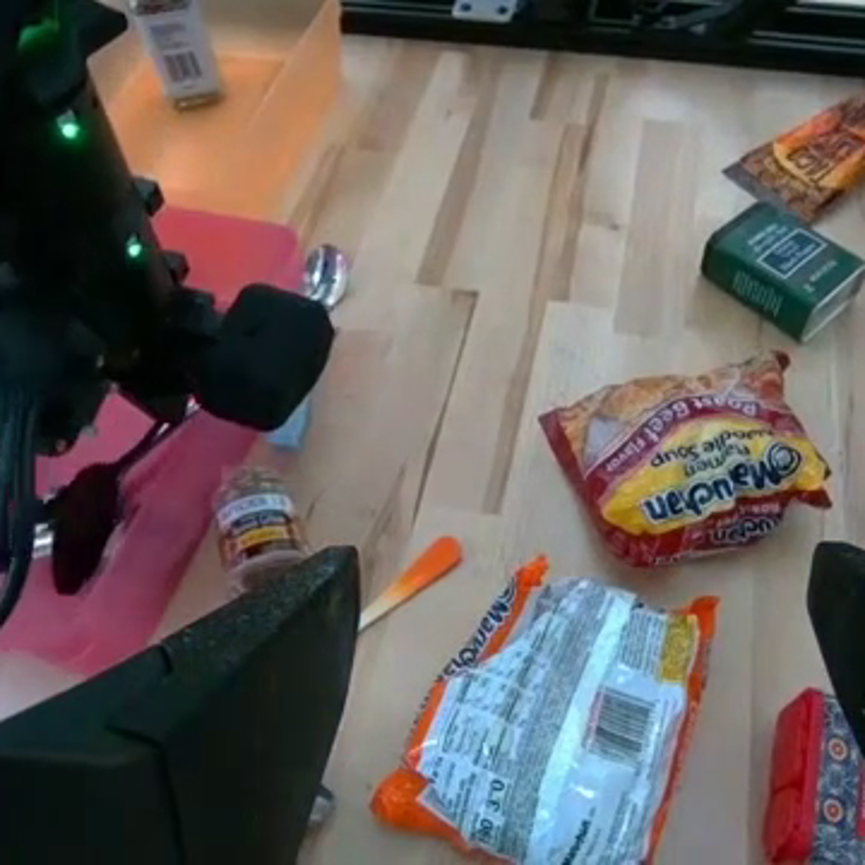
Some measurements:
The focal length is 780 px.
Input: When the dark red pouch is dragged toward the photo's centre, which side of it leads, left or right?
Output: Left.
Input: If every pixel's x were replaced by width minus x, which side would the dark red pouch land on, left or right?
Output: Left.
